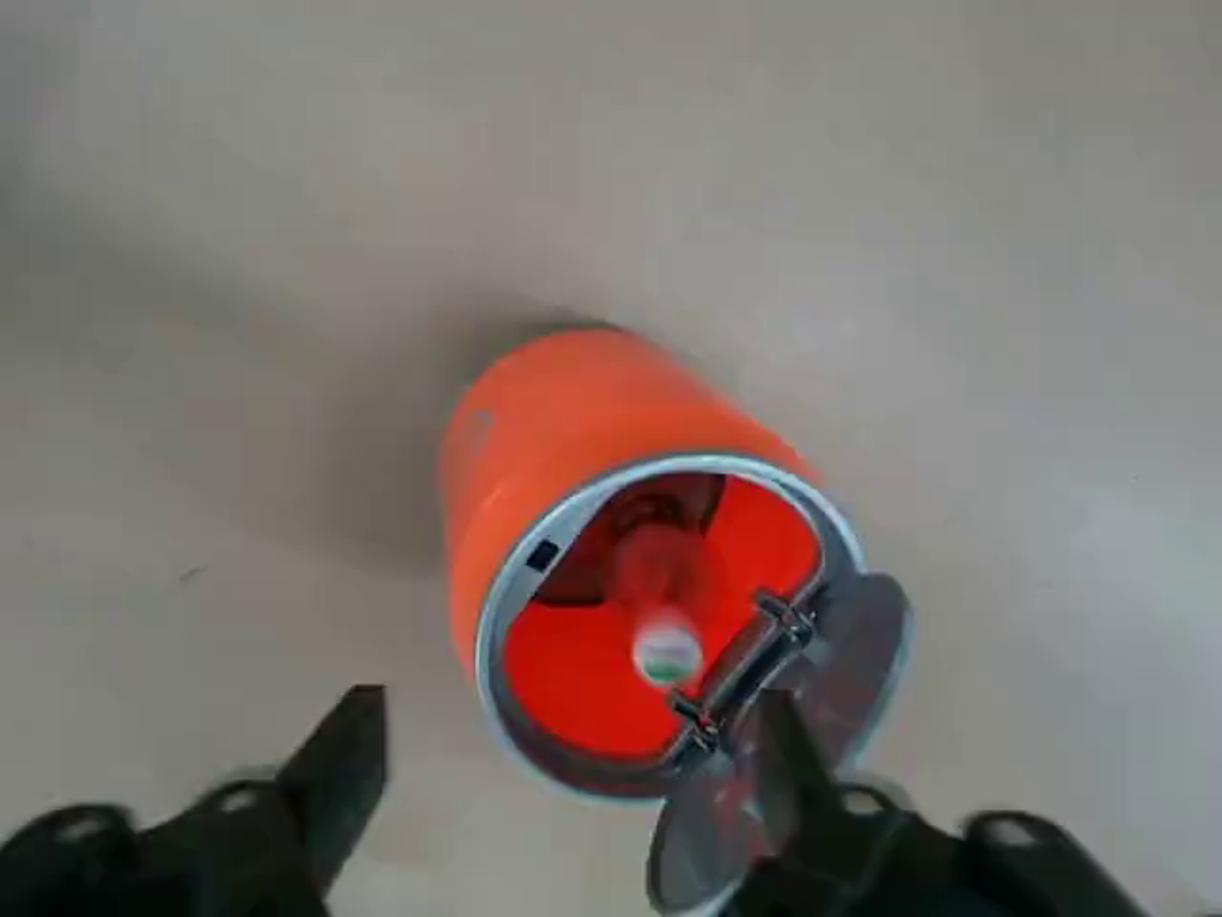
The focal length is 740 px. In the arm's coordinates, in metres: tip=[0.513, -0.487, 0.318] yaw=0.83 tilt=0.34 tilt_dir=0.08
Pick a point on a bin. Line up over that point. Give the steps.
Bin: at (573, 480)
Going straight down, the gripper lands at: (503, 470)
Error right in the image ≈ 0.022 m
Error up in the image ≈ 0.007 m
Image right, in the arm's axes = (cos(yaw), sin(yaw)) = (cos(0.83), sin(0.83)) = (0.675, 0.738)
Image up, in the arm's axes = (-sin(yaw), cos(yaw)) = (-0.738, 0.675)
Move = error right × image right + error up × image up = 0.022 × (0.675, 0.738) + 0.007 × (-0.738, 0.675) = (0.010, 0.021) m
New position = tip + move = (0.513, -0.487) + (0.010, 0.021) = (0.523, -0.466) m
Length of the move = √(0.010² + 0.021²) = 0.023 m
Lined up before moving (within 0.02 m)? 0.023 ≥ 0.02, so no
